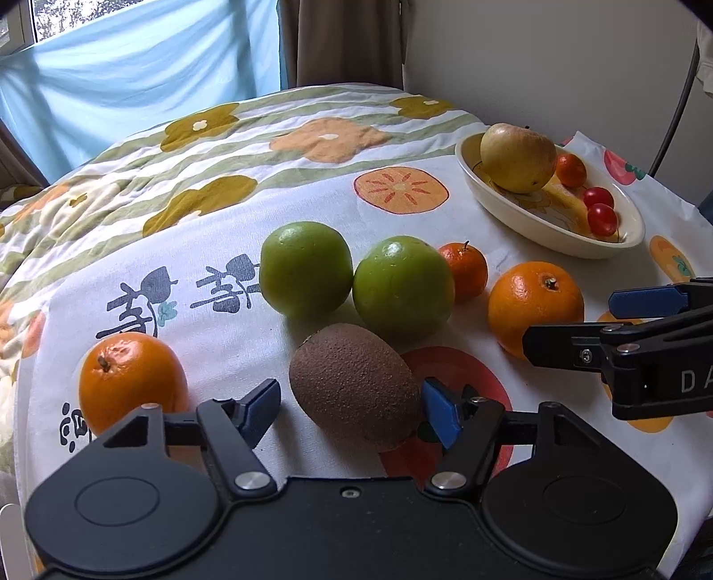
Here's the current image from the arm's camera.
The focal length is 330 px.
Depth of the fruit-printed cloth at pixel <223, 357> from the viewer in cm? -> About 17.8 cm from the camera.
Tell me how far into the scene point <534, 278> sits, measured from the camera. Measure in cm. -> Looks like 15.5 cm.
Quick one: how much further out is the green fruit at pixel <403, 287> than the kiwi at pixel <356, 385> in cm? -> The gap is 3.1 cm.
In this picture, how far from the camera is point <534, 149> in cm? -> About 22.6 cm.
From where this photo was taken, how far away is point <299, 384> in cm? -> It's roughly 13.2 cm from the lens.
